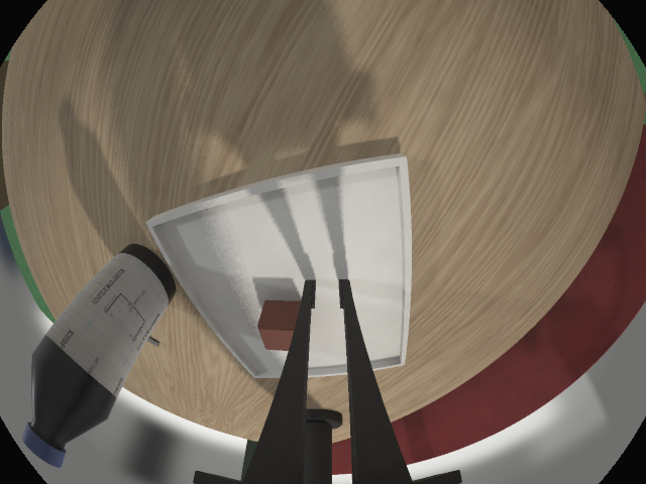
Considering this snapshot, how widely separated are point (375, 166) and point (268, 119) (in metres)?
0.061

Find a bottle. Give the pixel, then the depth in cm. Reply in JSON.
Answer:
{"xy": [109, 343], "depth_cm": 8.6}

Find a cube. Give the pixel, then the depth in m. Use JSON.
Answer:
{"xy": [278, 324], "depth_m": 0.144}

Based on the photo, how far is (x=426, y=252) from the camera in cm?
14.6

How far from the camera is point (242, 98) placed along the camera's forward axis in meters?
0.099

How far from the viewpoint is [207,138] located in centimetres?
11.0

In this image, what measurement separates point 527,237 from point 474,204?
7.5cm

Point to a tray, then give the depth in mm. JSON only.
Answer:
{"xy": [296, 250], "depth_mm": 143}

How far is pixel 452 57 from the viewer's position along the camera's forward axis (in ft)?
0.269

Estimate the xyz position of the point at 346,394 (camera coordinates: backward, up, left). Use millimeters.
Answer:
(-266, -211, -33)

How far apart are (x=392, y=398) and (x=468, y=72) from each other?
1.281 feet

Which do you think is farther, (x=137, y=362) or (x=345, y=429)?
(x=345, y=429)

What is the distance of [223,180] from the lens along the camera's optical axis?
0.123m

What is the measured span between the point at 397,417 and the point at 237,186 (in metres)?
0.490

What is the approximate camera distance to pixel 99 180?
11.7 cm

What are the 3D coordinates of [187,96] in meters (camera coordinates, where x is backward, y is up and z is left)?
(-0.096, 0.083, 0.078)

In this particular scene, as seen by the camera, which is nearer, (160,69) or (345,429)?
(160,69)

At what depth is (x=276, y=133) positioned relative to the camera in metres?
0.110

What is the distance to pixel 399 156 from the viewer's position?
106mm

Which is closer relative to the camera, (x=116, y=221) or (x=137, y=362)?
(x=116, y=221)
